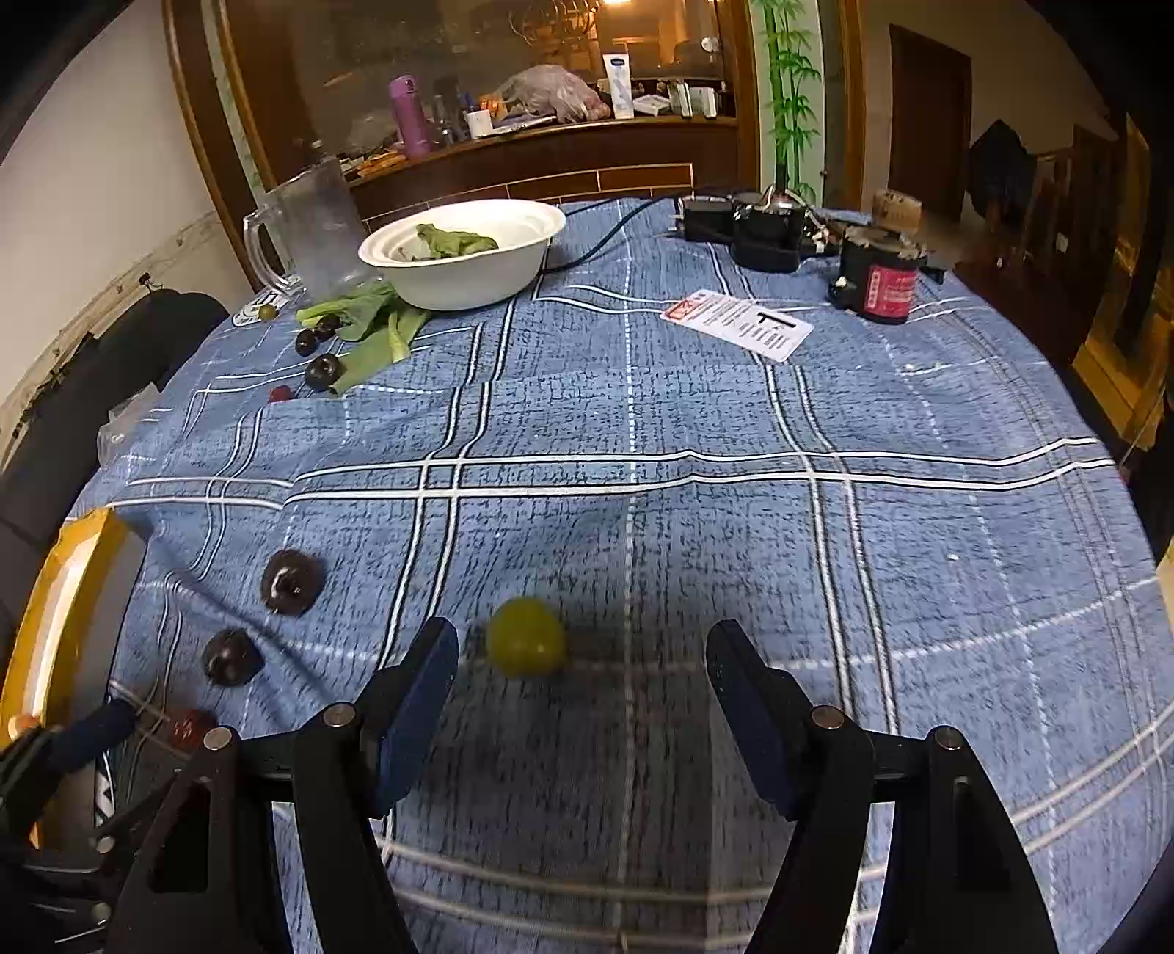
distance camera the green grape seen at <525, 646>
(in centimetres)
12.2 cm

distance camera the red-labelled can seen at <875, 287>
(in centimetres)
21.8 cm

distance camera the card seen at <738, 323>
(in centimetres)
24.1 cm

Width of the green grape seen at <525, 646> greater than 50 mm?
nope

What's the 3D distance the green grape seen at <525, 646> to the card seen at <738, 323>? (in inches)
8.7 in

